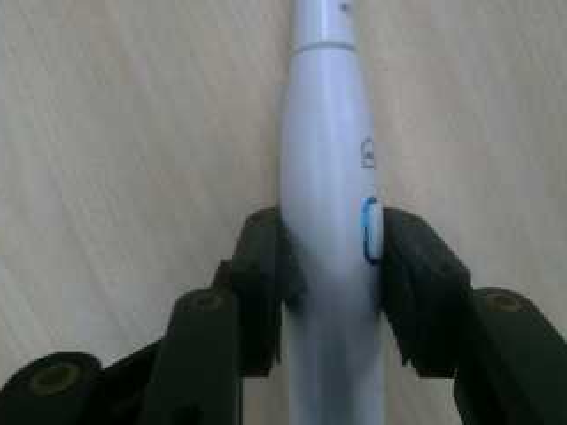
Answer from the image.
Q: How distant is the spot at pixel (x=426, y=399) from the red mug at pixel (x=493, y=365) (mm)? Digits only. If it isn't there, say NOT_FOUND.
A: NOT_FOUND
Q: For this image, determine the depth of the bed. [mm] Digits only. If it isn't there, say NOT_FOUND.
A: NOT_FOUND
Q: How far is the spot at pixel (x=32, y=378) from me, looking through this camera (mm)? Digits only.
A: 58
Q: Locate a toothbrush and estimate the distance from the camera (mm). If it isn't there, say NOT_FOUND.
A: (x=328, y=177), 83 mm
